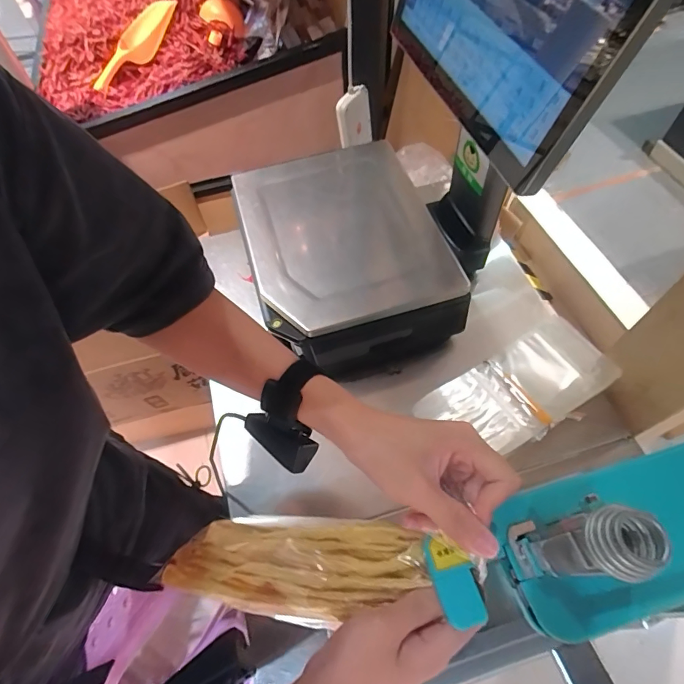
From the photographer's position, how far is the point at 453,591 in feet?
1.064

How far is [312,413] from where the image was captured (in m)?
0.367

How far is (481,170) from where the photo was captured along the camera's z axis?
0.702 metres

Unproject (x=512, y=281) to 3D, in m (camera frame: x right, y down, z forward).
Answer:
(0.328, -0.118, 0.847)

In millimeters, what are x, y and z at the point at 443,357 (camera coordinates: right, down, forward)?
(171, 26, 746)

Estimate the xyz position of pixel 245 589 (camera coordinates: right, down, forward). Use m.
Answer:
(-0.096, 0.244, 0.442)

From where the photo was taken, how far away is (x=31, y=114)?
235 mm

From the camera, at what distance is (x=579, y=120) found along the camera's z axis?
0.391m

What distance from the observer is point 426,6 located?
576mm

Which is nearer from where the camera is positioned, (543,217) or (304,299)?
(304,299)

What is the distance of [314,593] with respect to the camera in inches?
15.49

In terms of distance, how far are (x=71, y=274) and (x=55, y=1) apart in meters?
1.402

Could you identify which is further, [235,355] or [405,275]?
[405,275]

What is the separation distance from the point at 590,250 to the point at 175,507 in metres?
1.596

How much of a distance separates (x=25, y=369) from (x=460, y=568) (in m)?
0.328

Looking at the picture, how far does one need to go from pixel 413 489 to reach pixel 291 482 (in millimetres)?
386

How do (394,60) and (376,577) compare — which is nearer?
(376,577)

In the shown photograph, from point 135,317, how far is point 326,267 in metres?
0.335

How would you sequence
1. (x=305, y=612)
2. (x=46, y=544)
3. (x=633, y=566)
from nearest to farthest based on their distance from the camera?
(x=633, y=566), (x=46, y=544), (x=305, y=612)

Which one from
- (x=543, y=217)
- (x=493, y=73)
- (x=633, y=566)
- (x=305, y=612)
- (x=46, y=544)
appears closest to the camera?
(x=633, y=566)

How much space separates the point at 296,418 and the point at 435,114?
1028 millimetres

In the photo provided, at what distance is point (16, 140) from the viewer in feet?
0.747

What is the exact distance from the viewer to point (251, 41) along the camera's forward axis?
98.9 centimetres
